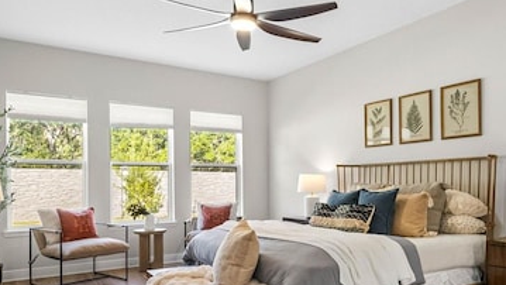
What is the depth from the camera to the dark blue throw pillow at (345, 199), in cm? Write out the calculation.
Edges: (327, 198), (358, 198)
Actual size across the line of sight ≈ 31.3 cm
Apparent size = 358 - 327 = 31 px
Focal length ≈ 420 px
Distance from the camera = focal length * actual size / apparent size = 420 * 31.3 / 31 = 424.1 cm
